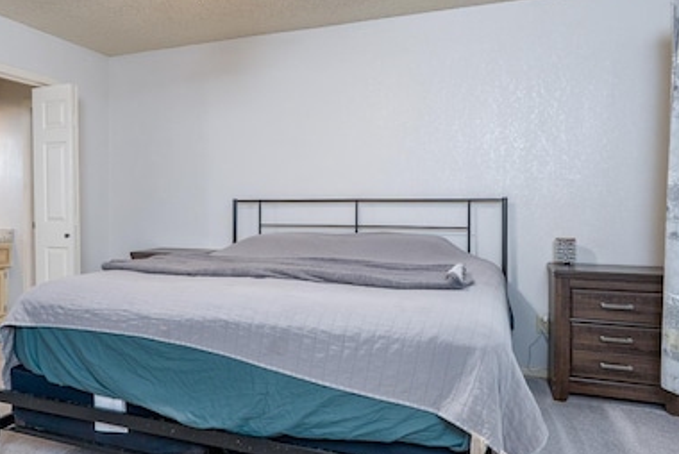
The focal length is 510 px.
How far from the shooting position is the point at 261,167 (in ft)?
13.4

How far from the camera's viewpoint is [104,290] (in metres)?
2.00

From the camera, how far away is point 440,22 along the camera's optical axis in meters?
3.69

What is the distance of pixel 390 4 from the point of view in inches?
139

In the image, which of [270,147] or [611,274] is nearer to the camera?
[611,274]

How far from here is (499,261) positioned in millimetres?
3648

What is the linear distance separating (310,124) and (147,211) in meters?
1.70

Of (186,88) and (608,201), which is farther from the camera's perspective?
(186,88)

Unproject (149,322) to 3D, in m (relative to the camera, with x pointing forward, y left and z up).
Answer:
(1.82, 0.71, -0.35)

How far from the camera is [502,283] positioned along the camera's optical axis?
279 cm

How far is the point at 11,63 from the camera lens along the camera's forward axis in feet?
11.4

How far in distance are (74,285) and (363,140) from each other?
94.0 inches

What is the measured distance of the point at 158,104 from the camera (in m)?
4.36

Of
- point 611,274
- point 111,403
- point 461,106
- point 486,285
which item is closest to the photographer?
point 111,403

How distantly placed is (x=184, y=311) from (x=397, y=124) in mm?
2438

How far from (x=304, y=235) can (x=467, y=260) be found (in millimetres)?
1053

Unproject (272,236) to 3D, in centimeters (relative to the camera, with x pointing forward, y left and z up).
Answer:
(350, 48, -7)

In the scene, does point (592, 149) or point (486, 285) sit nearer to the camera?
point (486, 285)

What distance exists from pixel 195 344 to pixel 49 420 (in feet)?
2.69

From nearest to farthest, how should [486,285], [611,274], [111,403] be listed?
1. [111,403]
2. [486,285]
3. [611,274]

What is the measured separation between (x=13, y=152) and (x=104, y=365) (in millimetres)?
3854

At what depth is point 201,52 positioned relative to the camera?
4213 mm

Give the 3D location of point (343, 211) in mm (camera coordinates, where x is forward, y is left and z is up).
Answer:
(3912, -11, 118)
